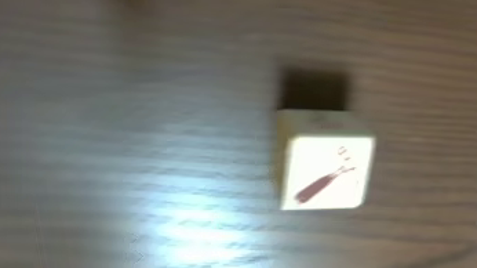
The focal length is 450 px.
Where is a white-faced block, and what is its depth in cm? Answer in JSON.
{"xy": [324, 149], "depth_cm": 15.9}
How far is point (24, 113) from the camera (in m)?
0.157
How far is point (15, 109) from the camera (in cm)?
15.6
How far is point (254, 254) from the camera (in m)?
0.207
